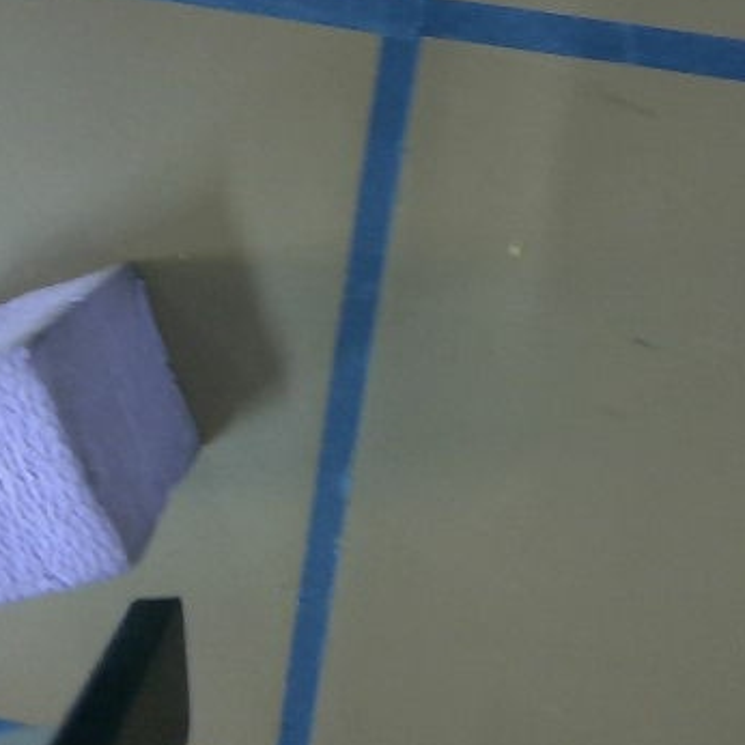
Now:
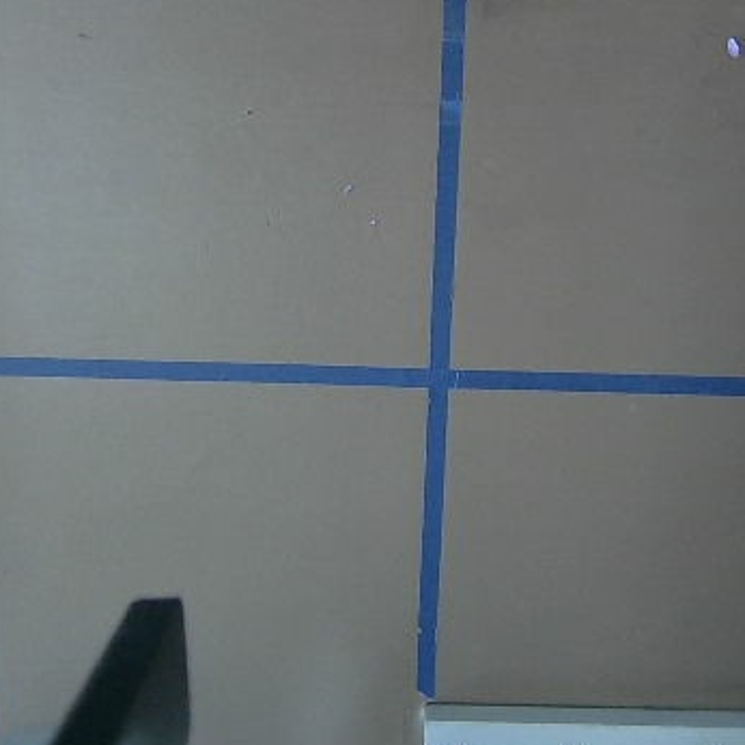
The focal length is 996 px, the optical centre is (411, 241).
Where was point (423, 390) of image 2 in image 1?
out of view
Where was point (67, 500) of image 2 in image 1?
out of view
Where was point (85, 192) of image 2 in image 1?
[579, 569]
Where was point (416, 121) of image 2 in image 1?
out of view
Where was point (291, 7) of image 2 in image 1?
out of view
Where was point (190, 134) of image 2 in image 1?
out of view
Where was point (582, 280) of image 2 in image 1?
out of view
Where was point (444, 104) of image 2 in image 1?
out of view
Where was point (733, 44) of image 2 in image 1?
out of view
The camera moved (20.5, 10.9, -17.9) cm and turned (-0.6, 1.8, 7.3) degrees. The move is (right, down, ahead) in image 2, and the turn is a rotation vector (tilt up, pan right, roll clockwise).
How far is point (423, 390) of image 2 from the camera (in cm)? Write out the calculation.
In image 1: out of view, so can't triangulate
Depth: about 49.4 cm
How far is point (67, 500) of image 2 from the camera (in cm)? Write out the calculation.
In image 1: out of view, so can't triangulate
Depth: about 51.3 cm
